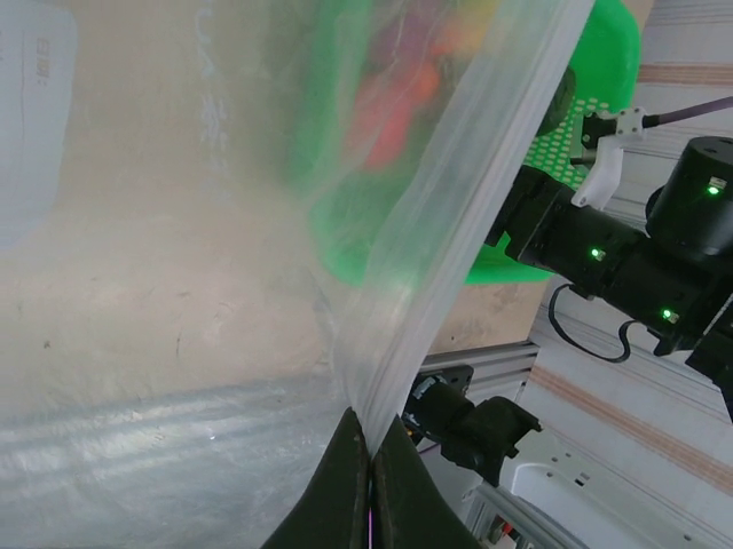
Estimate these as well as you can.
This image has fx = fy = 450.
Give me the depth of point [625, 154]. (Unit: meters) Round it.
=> Close to 0.71 m.
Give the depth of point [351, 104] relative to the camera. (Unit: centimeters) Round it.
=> The camera is 36 cm from point [351, 104].
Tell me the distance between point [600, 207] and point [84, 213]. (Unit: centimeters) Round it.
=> They're about 36 cm apart.
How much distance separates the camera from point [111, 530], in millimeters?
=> Looks like 364 mm.
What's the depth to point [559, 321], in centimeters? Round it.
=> It's 77 cm away.
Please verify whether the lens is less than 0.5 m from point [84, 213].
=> Yes.
